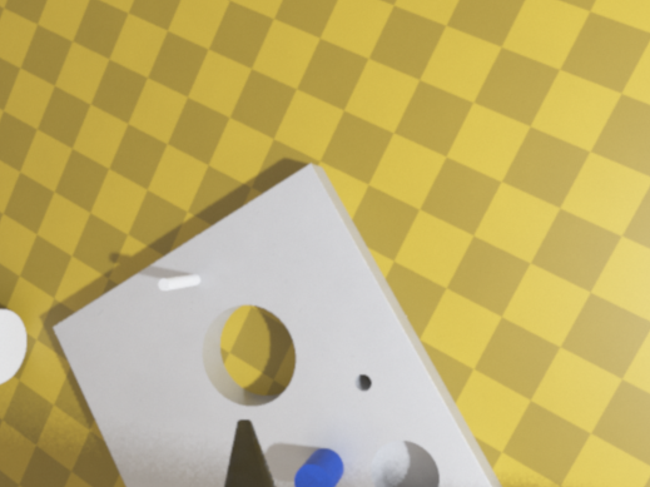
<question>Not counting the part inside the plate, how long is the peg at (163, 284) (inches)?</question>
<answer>~1.3 inches</answer>
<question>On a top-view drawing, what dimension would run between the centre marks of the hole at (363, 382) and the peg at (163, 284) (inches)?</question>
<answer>~4.1 inches</answer>
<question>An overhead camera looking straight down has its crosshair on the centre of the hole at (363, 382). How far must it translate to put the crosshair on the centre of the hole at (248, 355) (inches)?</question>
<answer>~2.4 inches</answer>
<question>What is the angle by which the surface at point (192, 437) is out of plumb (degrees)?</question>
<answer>~90 deg</answer>
